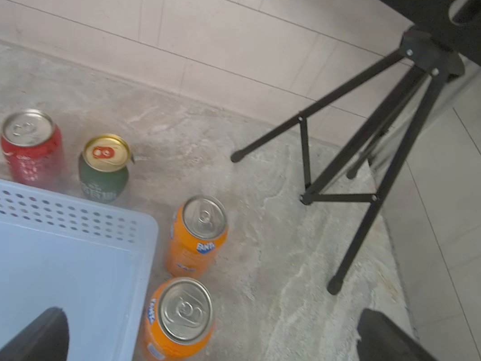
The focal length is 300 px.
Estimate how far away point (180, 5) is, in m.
0.510
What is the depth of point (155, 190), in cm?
48.5
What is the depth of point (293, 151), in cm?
61.7
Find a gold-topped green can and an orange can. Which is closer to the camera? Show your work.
Gold-topped green can: at (106, 155), depth ≈ 36.2 cm
Orange can: at (178, 317), depth ≈ 27.7 cm
Compare the depths: 27.7 < 36.2
Answer: orange can
